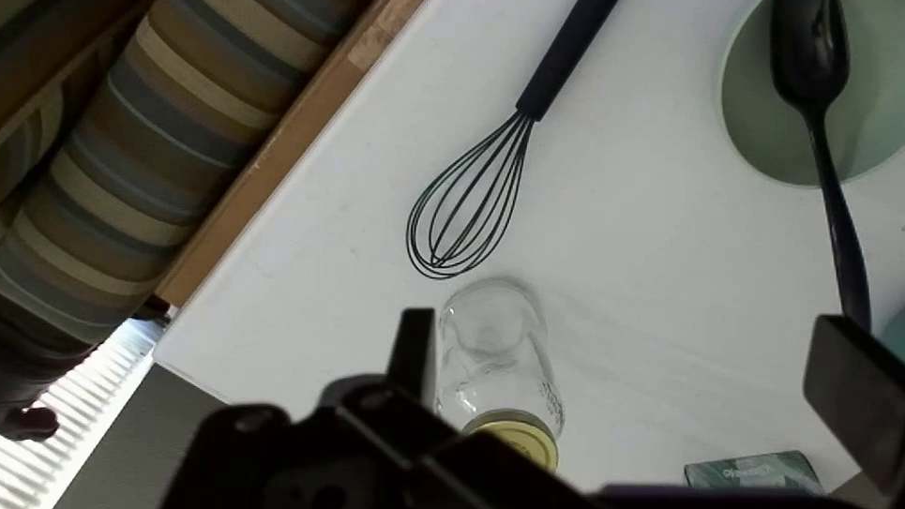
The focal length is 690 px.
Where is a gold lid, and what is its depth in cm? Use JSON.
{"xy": [526, 426], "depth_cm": 41.8}
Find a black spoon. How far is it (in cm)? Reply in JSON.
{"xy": [810, 52], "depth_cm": 46.0}
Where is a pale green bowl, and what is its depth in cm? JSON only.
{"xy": [901, 28], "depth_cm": 45.8}
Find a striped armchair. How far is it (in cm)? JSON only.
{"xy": [93, 108], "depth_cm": 56.6}
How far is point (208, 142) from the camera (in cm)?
56.4
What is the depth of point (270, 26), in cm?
52.7
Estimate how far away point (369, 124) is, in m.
0.516
